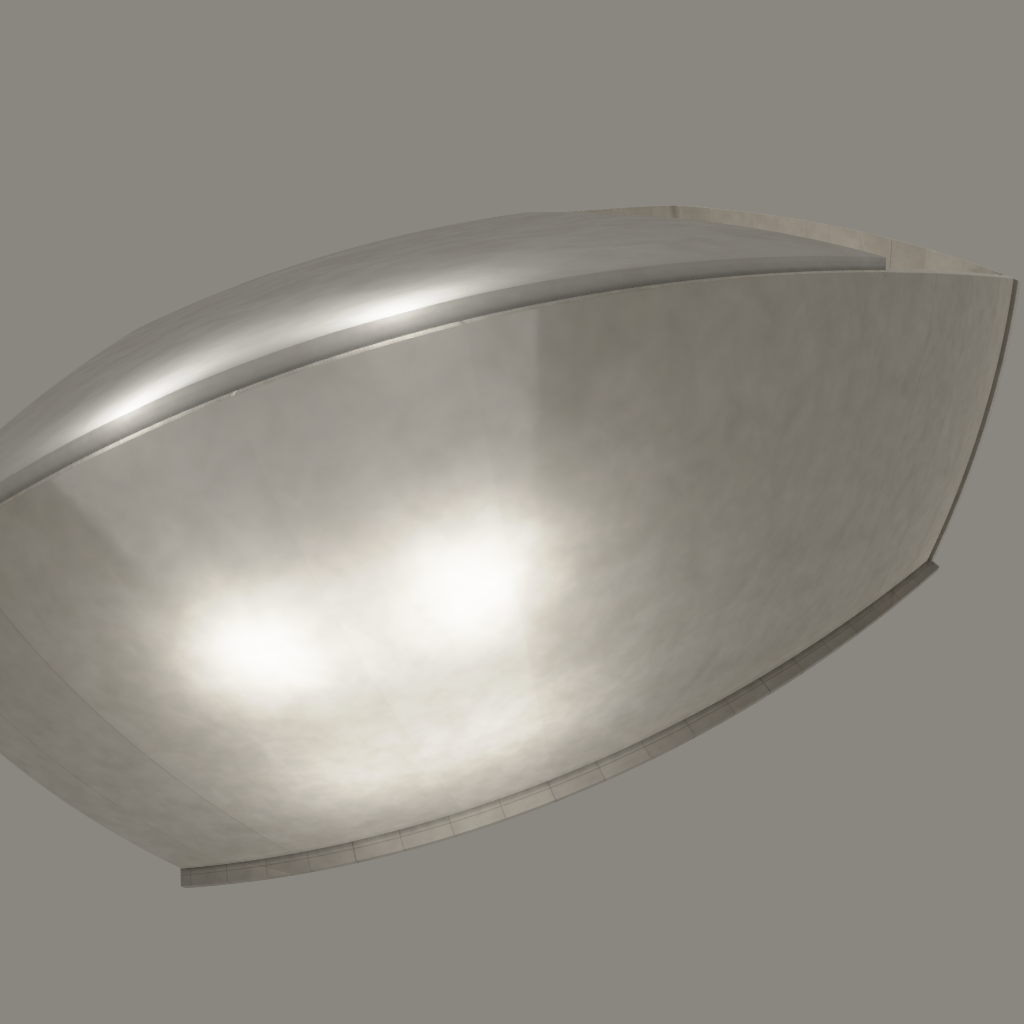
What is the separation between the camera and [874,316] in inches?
62.50

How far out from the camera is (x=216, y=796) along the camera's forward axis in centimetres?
185.5

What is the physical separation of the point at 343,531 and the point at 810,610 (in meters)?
2.898

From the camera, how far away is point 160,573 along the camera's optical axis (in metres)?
1.190

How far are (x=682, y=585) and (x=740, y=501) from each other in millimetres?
446

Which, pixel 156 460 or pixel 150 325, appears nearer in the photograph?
pixel 156 460

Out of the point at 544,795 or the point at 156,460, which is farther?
the point at 544,795

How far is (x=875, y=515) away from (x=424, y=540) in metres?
2.725

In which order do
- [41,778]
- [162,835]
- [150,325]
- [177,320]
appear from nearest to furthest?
[41,778] → [162,835] → [177,320] → [150,325]

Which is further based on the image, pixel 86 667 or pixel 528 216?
pixel 528 216

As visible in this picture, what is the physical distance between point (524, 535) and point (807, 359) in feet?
4.190

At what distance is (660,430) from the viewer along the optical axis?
5.011 ft

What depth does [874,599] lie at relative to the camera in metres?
3.283

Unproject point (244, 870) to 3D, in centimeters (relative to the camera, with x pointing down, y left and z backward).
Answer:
(237.6, 177.3, -229.4)

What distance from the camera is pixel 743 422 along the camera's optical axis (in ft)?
5.374

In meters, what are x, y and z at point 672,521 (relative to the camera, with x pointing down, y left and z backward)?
(0.036, -0.606, -1.785)

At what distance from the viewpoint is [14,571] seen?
0.971 meters

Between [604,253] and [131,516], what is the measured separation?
169.1 centimetres

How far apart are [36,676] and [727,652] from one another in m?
3.399

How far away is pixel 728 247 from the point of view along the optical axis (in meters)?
1.512

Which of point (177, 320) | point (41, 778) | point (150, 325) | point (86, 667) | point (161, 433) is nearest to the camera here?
point (161, 433)

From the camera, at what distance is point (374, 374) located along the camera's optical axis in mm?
1135

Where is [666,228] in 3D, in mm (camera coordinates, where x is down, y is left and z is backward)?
(-1457, -794, -2145)
